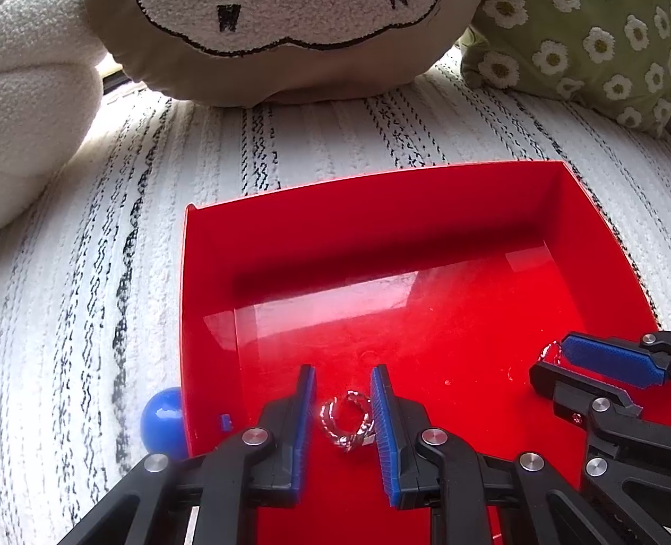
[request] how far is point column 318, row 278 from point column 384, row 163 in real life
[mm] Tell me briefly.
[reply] roughly 103 millimeters
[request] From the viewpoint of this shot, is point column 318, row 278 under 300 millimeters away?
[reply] Yes
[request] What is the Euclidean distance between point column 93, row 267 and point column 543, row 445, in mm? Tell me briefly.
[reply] Looks like 302 millimeters.
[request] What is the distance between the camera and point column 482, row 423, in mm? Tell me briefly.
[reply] I'd estimate 133 millimeters.
